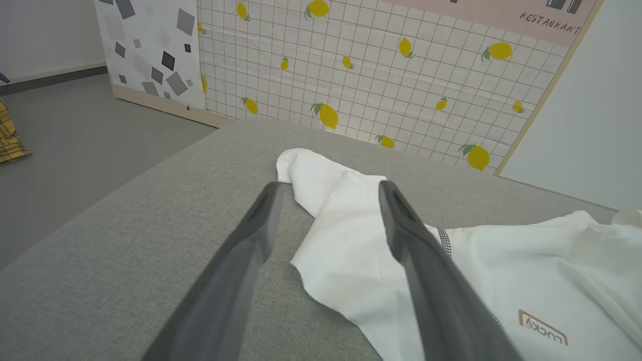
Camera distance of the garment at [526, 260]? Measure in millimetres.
Its depth is about 246 mm.
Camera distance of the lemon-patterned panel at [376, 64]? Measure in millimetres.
Its depth is about 847 mm.
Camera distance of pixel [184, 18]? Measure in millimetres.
Its depth is about 928 mm.
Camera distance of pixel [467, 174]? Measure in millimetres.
Its depth is about 418 mm.
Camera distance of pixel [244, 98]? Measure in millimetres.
Its depth is about 1041 mm.
